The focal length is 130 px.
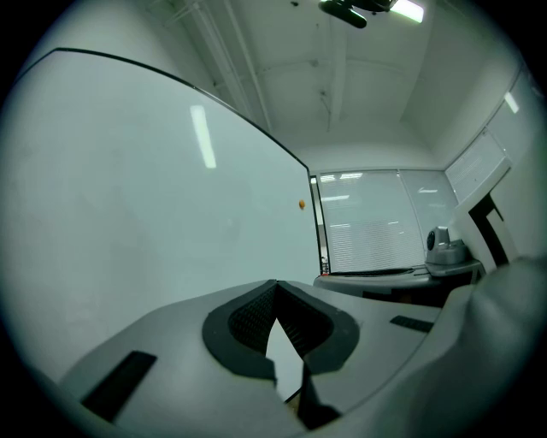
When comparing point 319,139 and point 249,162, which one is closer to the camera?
point 249,162

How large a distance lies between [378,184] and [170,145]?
213.1 centimetres

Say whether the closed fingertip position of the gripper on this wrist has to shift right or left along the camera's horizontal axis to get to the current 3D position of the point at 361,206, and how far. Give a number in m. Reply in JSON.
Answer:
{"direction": "right", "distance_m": 1.125}

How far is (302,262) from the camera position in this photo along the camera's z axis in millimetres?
386

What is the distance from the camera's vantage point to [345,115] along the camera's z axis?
6.120 feet

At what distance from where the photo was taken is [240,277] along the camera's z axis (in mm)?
229

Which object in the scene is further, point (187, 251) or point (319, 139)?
point (319, 139)

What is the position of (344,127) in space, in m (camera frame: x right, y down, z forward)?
(1.222, -1.590, 1.843)

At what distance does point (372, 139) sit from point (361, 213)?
140.5 cm

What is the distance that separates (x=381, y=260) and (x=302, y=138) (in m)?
2.170

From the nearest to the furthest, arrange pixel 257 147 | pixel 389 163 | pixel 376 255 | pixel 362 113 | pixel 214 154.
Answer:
pixel 214 154, pixel 257 147, pixel 376 255, pixel 389 163, pixel 362 113

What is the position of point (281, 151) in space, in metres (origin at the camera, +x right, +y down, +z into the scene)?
(0.027, -0.258, 0.471)

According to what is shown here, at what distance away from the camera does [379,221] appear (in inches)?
54.71

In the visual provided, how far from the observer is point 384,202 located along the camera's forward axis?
1.422 metres

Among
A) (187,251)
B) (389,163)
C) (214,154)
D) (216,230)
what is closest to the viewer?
(187,251)

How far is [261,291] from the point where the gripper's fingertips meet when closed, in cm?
3.0

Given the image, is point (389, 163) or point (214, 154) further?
point (389, 163)

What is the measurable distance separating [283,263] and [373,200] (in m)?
1.755

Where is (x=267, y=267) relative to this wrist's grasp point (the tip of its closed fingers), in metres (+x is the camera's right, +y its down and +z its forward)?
(-0.025, 0.059, 0.172)

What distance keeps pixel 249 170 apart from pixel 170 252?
0.255 meters

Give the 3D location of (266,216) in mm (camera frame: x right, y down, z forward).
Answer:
(-21, -5, 322)

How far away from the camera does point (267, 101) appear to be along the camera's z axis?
169.3cm

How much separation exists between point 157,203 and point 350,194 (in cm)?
186.1

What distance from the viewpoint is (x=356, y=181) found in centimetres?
157.7

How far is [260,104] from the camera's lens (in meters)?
1.670

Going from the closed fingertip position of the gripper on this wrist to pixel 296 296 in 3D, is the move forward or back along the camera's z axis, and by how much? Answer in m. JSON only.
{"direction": "back", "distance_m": 0.032}

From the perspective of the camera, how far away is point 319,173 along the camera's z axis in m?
1.707
